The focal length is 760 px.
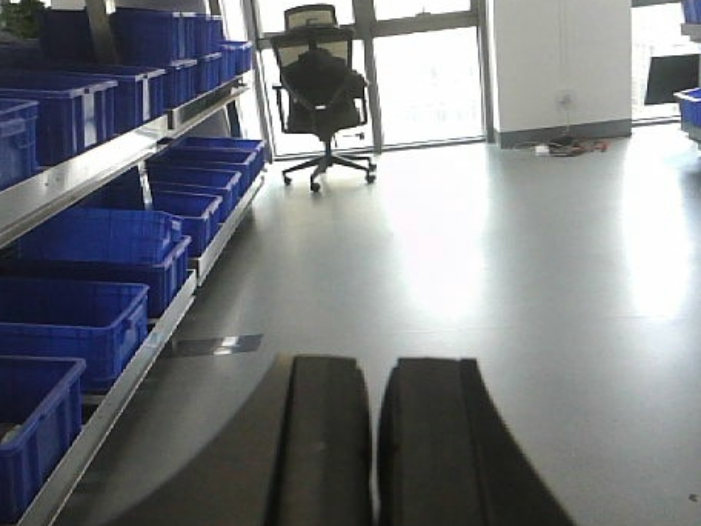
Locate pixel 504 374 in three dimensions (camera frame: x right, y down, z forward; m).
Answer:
(0.435, 0.313, 2.148)

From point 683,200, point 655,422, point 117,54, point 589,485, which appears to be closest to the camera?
point 589,485

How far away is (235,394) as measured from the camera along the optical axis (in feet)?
7.207

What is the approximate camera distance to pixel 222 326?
270.5 centimetres

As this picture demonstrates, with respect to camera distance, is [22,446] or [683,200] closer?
[22,446]

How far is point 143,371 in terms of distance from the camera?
6.666 ft

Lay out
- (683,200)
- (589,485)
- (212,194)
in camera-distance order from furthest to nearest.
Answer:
1. (683,200)
2. (212,194)
3. (589,485)

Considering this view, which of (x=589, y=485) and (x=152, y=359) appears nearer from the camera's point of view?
(x=589, y=485)

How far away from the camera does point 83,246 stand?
7.244ft

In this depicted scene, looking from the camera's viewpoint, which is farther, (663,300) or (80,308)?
(663,300)

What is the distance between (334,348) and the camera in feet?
7.985

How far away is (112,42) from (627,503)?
2.007m

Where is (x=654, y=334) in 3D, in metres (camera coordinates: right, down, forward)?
(0.906, 0.212, 2.278)

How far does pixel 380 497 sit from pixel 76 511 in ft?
6.078

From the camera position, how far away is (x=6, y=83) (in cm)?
194.7

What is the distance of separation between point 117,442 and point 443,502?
6.822ft

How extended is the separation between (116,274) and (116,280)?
0.72 inches

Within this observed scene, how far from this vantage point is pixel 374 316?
264.5 centimetres

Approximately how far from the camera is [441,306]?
8.762 ft

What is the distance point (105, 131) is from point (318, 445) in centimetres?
197.1

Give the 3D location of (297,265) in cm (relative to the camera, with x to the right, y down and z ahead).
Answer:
(-23.0, 0.9, 329.1)

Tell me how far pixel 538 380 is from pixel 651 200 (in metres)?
1.875

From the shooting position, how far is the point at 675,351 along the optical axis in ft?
7.112
